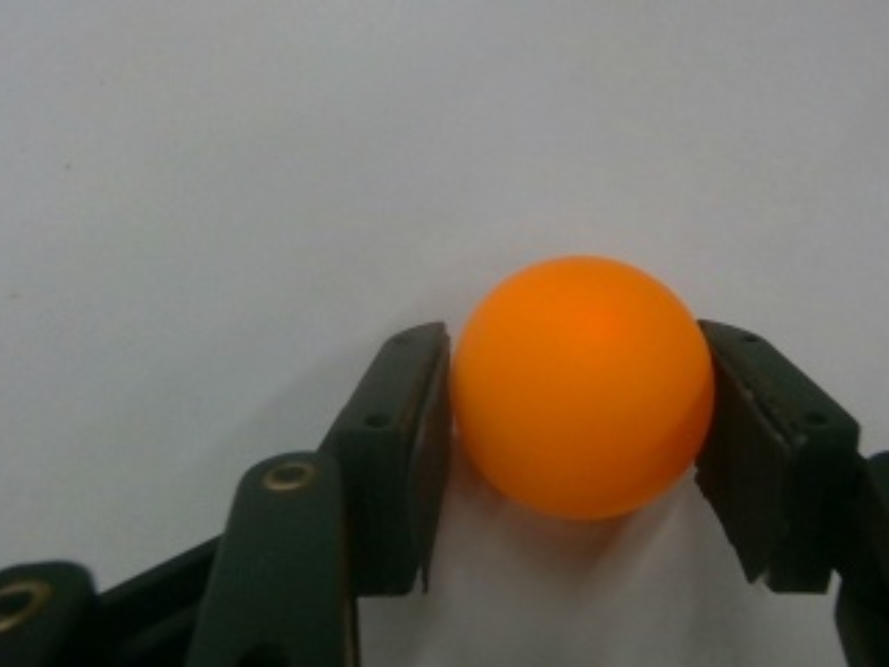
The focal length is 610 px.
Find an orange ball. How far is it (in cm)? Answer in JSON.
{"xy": [582, 387], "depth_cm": 6.9}
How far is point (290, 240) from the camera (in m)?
0.125
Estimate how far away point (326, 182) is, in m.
0.133
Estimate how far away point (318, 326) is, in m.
0.116
